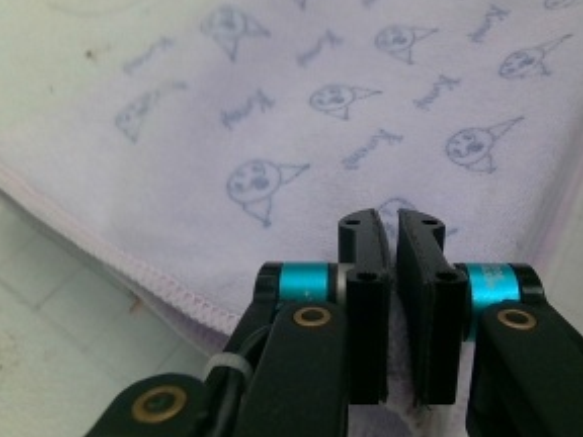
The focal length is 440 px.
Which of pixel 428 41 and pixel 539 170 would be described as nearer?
pixel 539 170

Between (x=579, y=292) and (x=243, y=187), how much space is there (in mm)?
127

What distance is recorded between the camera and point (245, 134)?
184mm

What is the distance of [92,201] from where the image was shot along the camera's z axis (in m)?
0.16

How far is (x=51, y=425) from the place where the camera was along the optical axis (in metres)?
0.13

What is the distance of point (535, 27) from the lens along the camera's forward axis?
0.685 ft

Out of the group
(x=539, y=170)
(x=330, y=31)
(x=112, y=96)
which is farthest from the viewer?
(x=330, y=31)

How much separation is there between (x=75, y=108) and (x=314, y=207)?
0.346 ft

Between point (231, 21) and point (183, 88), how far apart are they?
44mm

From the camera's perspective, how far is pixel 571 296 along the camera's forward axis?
14.0 centimetres

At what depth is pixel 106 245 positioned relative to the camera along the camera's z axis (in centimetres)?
13.2

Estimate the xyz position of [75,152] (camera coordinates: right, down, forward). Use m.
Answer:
(-0.080, -0.025, 0.176)

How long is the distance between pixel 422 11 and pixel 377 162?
101 millimetres

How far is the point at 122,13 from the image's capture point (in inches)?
9.60

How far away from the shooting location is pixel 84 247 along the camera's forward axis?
0.431 ft

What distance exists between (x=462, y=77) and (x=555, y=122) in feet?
0.15

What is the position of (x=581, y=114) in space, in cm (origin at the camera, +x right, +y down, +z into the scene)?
(12.7, -4.6, 17.9)

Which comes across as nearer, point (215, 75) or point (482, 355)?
point (482, 355)

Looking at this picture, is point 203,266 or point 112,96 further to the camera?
point 112,96

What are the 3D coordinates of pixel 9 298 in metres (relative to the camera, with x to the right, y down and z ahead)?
(-0.093, 0.027, 0.156)

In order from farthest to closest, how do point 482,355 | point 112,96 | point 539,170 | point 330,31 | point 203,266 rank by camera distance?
point 330,31 > point 112,96 > point 539,170 > point 203,266 > point 482,355

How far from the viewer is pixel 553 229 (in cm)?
15.4

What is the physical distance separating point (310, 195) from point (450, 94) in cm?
8.3
